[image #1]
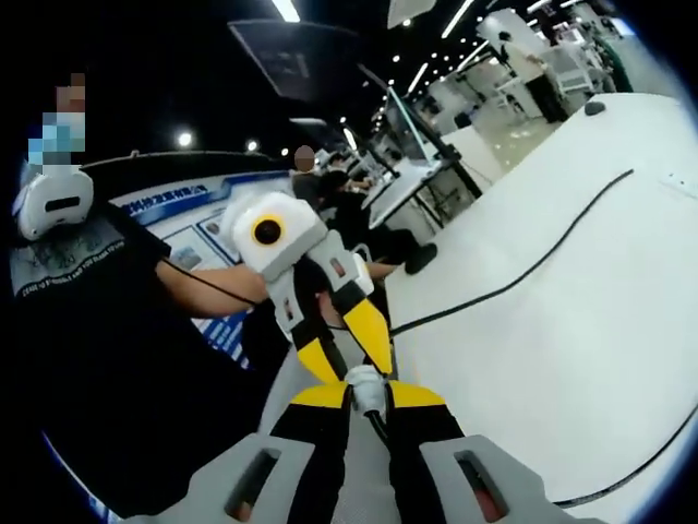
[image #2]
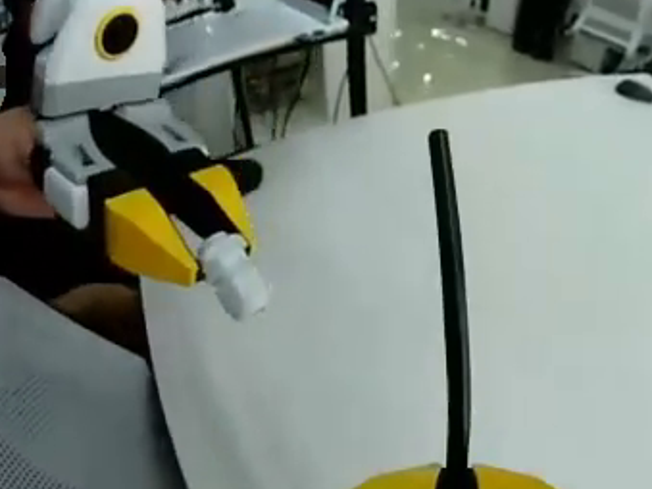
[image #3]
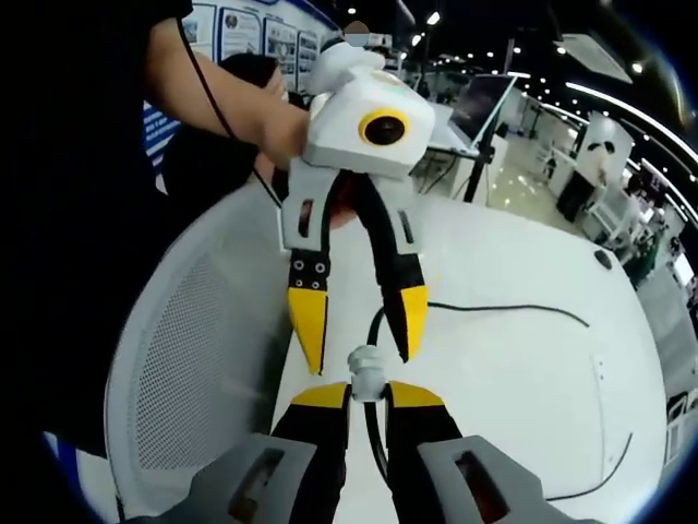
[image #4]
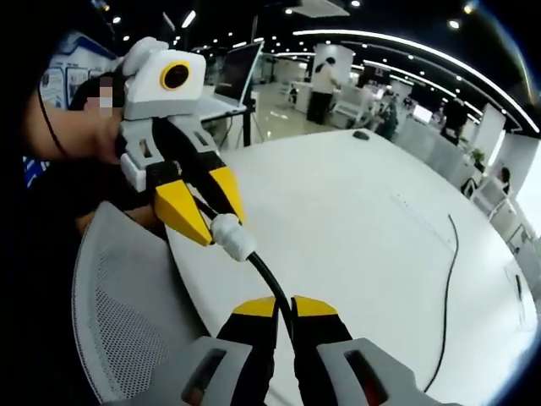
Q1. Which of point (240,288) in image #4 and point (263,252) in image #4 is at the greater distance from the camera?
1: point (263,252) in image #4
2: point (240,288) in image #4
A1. 1

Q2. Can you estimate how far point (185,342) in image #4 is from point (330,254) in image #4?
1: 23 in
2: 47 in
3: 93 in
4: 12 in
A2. 4

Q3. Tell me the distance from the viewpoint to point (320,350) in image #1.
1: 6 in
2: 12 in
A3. 1

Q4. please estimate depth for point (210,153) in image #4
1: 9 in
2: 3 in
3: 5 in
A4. 3

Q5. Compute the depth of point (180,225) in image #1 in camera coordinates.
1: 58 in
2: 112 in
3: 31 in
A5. 1

